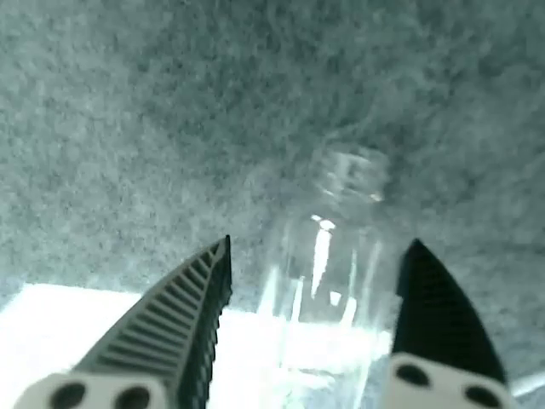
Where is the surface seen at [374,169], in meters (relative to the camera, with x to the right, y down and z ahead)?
(0.037, -0.013, 0.139)

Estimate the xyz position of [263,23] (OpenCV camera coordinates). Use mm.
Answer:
(-2, -60, 128)

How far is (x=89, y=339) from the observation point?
0.20 meters

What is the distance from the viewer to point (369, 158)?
13.8 centimetres

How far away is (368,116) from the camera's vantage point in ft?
0.43

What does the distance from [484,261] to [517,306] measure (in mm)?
24

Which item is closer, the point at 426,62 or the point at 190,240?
the point at 426,62

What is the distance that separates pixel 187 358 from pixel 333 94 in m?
0.10

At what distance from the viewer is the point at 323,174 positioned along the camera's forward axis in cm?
14.3

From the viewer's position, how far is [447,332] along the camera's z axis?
0.08 metres

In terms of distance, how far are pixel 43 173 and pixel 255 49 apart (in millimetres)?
105

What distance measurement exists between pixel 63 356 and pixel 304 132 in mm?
176

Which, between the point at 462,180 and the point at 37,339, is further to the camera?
the point at 37,339

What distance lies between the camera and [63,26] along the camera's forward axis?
0.14 m

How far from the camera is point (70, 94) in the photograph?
149mm

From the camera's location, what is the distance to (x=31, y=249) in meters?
0.18

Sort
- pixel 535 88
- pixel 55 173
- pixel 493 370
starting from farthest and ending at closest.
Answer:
1. pixel 55 173
2. pixel 535 88
3. pixel 493 370
